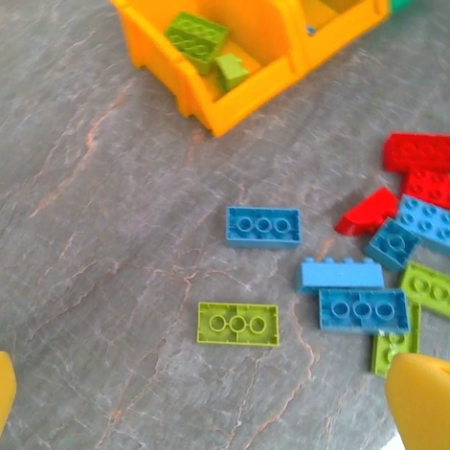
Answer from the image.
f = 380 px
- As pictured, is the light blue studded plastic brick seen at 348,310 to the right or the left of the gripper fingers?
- right
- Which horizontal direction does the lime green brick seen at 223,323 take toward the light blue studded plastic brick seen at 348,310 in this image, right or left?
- right
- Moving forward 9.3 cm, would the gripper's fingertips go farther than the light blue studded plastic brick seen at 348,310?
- no
